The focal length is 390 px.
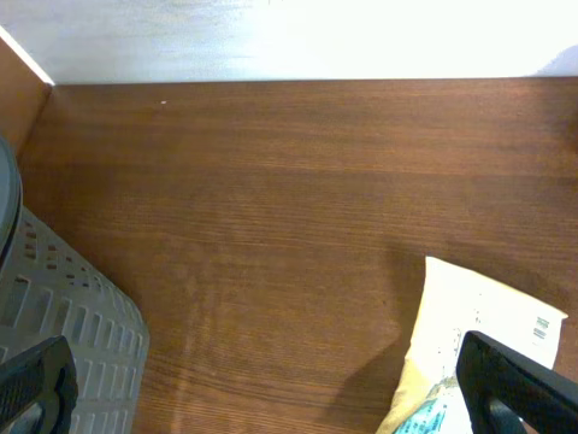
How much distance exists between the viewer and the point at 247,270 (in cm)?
45.3

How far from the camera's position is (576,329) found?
1.258 feet

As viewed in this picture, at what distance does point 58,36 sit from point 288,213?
435 millimetres

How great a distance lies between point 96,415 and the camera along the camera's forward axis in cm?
30.9

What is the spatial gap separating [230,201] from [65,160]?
27.7 cm

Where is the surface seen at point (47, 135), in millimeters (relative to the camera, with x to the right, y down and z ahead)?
(-382, -128, 595)

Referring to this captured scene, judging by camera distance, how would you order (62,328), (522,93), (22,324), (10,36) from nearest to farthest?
1. (22,324)
2. (62,328)
3. (522,93)
4. (10,36)

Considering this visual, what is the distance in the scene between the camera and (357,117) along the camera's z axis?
52.7 cm

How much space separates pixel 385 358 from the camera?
0.39m

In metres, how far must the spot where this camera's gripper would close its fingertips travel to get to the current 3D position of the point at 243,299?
0.35

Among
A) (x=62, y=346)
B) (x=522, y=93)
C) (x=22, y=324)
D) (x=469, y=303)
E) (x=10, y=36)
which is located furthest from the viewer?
(x=10, y=36)

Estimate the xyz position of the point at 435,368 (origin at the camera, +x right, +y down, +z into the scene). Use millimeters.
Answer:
(136, 142, 371)

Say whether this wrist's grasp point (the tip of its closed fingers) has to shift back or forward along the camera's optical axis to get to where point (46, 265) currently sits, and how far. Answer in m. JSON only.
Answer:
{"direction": "forward", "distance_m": 0.143}

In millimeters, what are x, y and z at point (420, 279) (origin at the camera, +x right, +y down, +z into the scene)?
(140, 66, 424)

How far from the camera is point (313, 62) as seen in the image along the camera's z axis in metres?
0.54

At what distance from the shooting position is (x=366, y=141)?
50.8 centimetres

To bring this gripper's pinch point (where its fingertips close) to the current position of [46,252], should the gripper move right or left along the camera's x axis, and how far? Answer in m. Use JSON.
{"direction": "left", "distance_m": 0.148}

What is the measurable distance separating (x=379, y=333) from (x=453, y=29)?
1.186 ft

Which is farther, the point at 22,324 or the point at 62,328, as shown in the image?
the point at 62,328

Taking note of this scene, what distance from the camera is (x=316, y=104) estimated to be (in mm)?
545

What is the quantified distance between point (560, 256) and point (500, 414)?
409 millimetres

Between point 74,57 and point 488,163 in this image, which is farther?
point 74,57

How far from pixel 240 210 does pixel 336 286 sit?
15.2 centimetres

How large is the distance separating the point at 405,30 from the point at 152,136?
14.45 inches

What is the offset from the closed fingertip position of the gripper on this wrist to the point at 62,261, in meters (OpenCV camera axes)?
(-0.149, -0.004, 0.162)

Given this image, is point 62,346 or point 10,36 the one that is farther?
point 10,36

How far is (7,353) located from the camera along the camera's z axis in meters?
0.20
